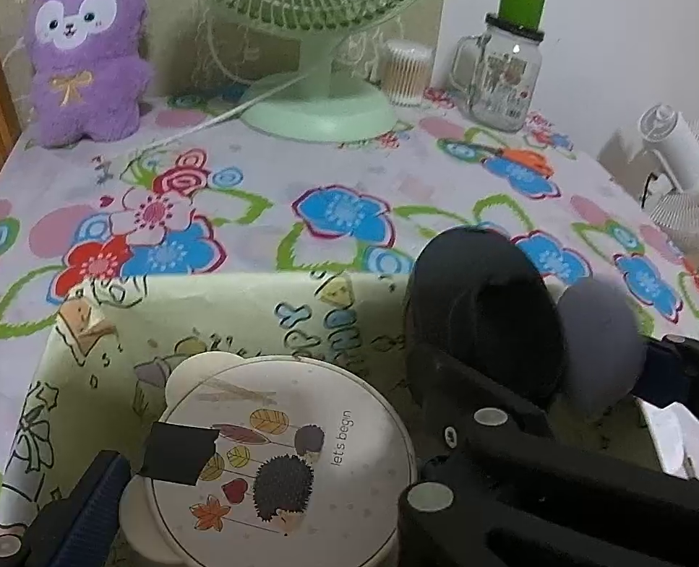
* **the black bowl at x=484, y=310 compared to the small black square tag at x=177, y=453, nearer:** the small black square tag
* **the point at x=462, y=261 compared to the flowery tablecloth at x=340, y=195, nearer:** the point at x=462, y=261
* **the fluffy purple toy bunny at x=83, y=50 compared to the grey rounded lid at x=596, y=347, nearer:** the grey rounded lid
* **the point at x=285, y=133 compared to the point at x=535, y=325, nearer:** the point at x=535, y=325
